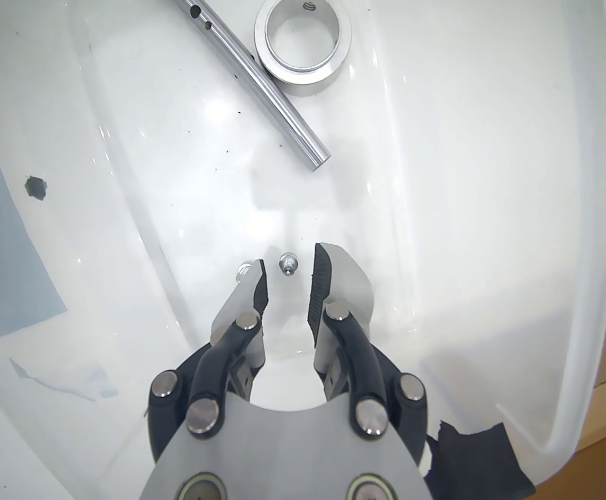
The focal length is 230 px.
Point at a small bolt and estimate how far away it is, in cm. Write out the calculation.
Position in the image: (286, 263)
Edge pixels: (285, 253), (292, 275)
Apparent size = sqrt((292 - 285)^2 + (275 - 253)^2) = 23 px
Real size ≈ 1.6 cm
Distance = focal length * real size / apparent size = 230 * 1.6 / 23 = 16.0 cm
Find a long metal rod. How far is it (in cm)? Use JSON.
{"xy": [264, 91], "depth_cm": 12.9}
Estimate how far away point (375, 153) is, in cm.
14.4
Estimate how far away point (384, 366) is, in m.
0.08
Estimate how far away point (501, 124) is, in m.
0.14
